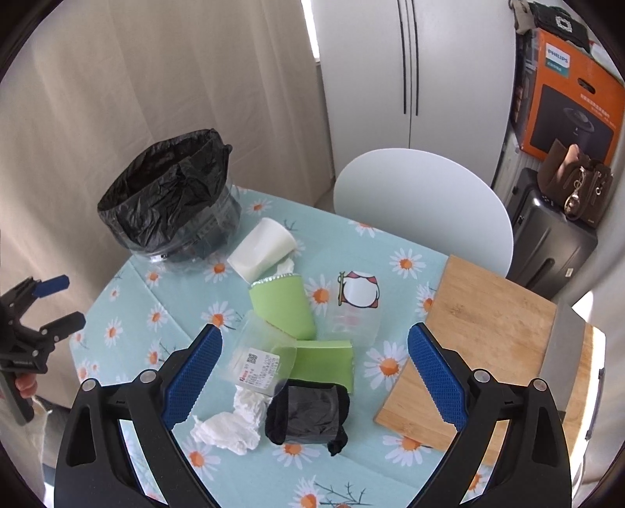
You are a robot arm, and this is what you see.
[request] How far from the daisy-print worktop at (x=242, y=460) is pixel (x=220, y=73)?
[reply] 100.5 cm.
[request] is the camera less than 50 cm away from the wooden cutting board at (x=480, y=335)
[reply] Yes.
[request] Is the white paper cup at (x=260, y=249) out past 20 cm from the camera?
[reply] Yes.
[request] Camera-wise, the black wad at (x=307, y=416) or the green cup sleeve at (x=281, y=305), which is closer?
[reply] The black wad.
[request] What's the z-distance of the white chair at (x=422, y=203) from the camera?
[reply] 41.3 cm.
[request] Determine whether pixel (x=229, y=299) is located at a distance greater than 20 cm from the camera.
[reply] Yes.
